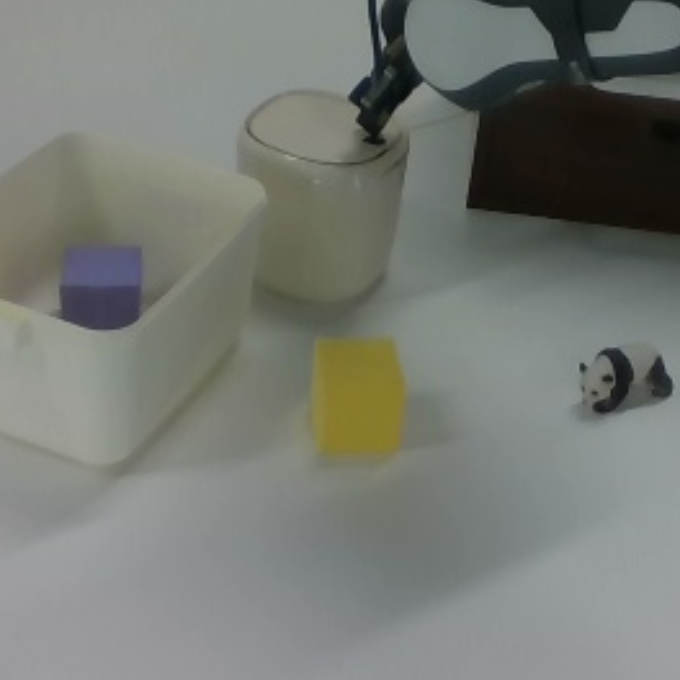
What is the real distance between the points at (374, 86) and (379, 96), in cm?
1.4
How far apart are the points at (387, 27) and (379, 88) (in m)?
0.05
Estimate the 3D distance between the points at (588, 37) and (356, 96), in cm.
32.2
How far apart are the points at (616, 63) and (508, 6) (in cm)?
7.8
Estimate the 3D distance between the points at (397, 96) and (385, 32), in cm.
7.4
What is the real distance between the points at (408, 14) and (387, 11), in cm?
17.9
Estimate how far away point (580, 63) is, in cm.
89.1
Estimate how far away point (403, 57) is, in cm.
115.2
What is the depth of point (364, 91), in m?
1.17
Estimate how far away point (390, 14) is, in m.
1.14
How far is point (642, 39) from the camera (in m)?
0.85
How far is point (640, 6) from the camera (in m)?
0.85
